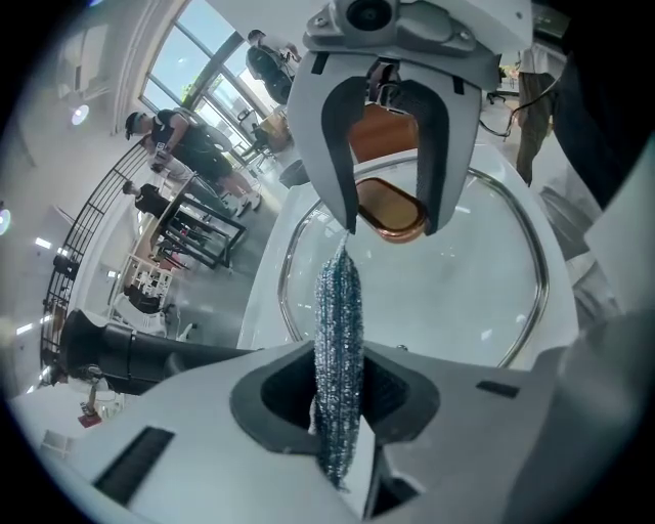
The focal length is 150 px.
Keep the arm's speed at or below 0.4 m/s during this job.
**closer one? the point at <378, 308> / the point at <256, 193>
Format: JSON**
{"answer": "point at <378, 308>"}

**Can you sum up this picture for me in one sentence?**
A wide-angle wrist view shows gripper jaws above a white table with a clear, metal-rimmed oval tray or surface, along with a sparkly silver-blue object and a shiny copper-coloured item, while people stand in a bright room behind.

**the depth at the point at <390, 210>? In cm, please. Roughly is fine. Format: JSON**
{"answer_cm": 10}

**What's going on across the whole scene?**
Grey and black robot gripper parts fill the top and bottom of the view, with a glittery silver-blue object at the lower one and a copper-coloured item near the upper jaws. Behind them is a white table with a metal-rimmed oval on it. Several people, some dark furniture and big windows can be seen in the background.

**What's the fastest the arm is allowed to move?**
0.4 m/s

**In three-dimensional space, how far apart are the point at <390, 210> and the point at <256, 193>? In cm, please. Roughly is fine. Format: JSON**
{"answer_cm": 241}

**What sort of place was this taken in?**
A bright indoor space with large windows

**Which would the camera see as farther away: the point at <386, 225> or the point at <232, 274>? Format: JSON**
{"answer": "point at <232, 274>"}

